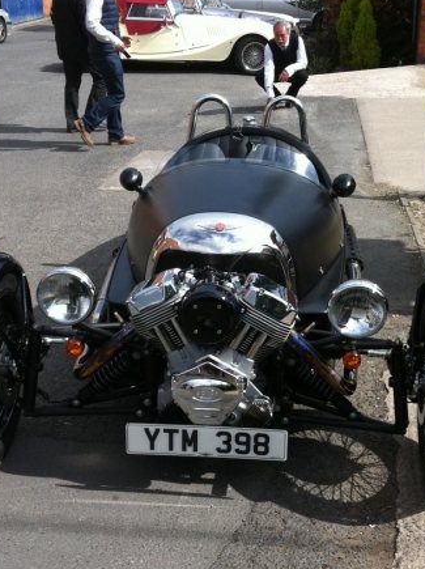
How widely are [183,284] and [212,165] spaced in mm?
1212

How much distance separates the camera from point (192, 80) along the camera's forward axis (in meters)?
15.3

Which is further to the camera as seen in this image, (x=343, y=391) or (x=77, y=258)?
(x=77, y=258)

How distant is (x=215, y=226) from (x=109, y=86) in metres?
6.43

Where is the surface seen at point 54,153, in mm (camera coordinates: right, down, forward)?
(-1790, -1478, 9853)

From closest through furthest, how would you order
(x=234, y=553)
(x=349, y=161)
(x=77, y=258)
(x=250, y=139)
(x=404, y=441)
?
(x=234, y=553) → (x=404, y=441) → (x=250, y=139) → (x=77, y=258) → (x=349, y=161)

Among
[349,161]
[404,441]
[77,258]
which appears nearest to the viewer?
[404,441]

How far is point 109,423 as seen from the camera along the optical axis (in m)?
4.24

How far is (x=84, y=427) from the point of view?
13.8ft

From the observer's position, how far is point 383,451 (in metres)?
3.97

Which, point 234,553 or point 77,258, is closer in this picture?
point 234,553

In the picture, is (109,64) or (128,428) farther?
(109,64)

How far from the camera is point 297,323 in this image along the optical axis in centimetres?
380

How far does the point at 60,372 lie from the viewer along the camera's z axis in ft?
15.6

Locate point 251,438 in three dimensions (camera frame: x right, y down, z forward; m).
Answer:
(0.16, 0.62, 3.45)

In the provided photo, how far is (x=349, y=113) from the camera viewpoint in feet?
39.2

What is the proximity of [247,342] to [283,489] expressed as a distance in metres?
0.74

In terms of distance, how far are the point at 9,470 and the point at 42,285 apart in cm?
84

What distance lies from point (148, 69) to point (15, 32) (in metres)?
11.5

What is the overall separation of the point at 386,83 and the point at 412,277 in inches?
344

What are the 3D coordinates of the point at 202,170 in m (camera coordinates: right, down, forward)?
(-0.05, -0.57, 4.38)

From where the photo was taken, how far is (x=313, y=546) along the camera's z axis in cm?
331

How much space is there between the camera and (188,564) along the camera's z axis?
3.21m
